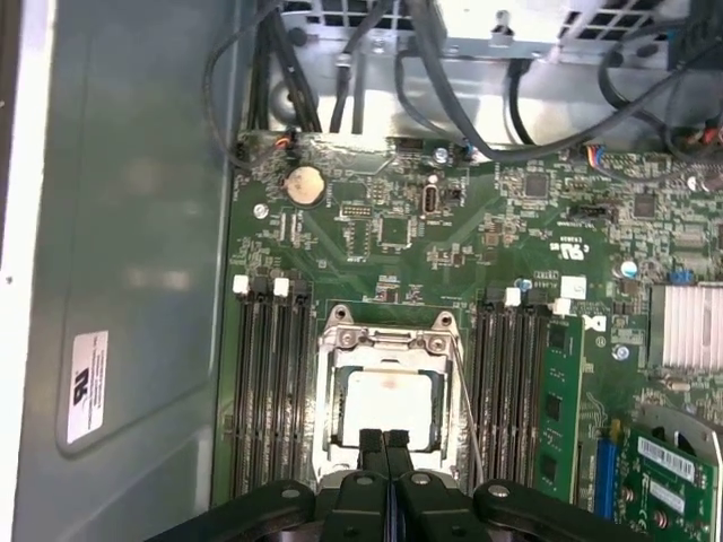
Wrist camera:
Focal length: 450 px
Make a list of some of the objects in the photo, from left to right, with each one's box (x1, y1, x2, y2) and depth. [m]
- black cable: [202, 0, 284, 172], 0.229 m
- green circuit motherboard: [212, 134, 723, 510], 0.236 m
- black cable: [246, 43, 260, 130], 0.255 m
- black cable: [252, 20, 271, 130], 0.256 m
- black cable: [269, 11, 322, 132], 0.250 m
- black cable: [330, 0, 394, 133], 0.257 m
- black cable: [394, 50, 465, 145], 0.255 m
- black cable: [407, 0, 720, 163], 0.170 m
- black cable: [507, 59, 535, 146], 0.244 m
- black cable: [592, 165, 690, 184], 0.235 m
- black cable: [598, 20, 685, 141], 0.226 m
- green expansion card: [617, 405, 723, 542], 0.184 m
- silver metal heatsink: [650, 285, 723, 370], 0.224 m
- black cable: [663, 79, 723, 165], 0.229 m

